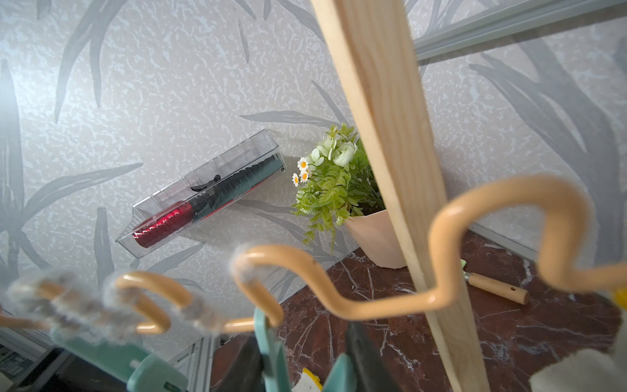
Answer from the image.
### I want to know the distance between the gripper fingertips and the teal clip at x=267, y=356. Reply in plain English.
Measured from the fingertips, the teal clip at x=267, y=356 is 2.5 centimetres away.

